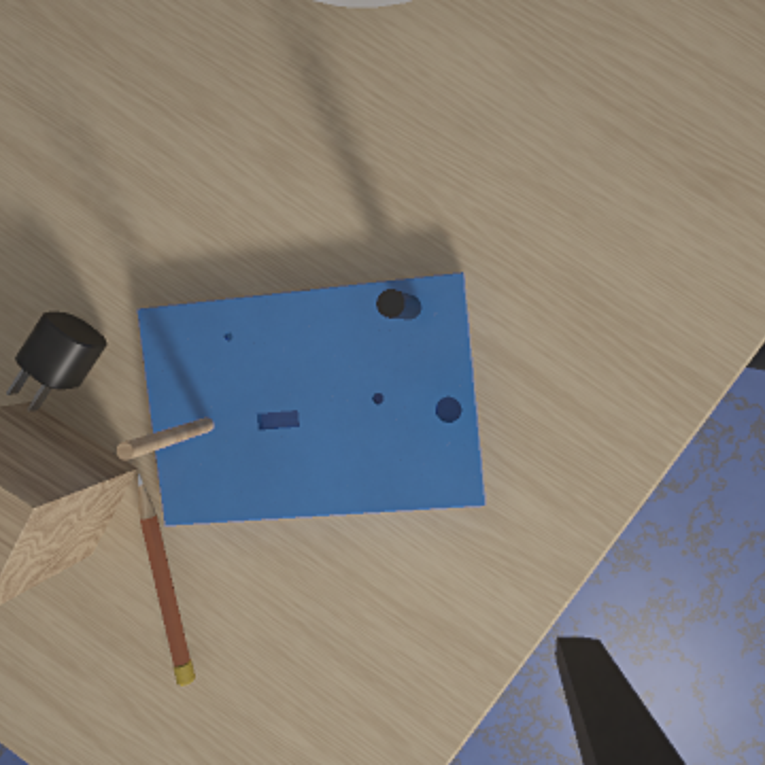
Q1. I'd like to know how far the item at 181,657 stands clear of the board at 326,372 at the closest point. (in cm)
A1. 0.6 cm

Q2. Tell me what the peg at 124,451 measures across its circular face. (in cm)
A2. 0.7 cm

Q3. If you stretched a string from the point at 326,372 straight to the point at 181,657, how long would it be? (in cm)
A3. 15.9 cm

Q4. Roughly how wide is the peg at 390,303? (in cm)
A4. 1.1 cm

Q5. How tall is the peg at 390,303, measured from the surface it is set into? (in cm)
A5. 4.8 cm

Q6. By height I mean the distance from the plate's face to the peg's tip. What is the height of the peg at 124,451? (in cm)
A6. 6.7 cm

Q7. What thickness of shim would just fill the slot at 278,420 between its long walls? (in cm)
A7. 0.8 cm

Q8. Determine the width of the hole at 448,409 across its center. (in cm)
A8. 1.2 cm

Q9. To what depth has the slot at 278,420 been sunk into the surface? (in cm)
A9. 0.5 cm

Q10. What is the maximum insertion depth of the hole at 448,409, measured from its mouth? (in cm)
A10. 0.7 cm

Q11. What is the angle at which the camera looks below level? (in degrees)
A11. 78°

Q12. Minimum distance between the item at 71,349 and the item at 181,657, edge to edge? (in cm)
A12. 5.0 cm

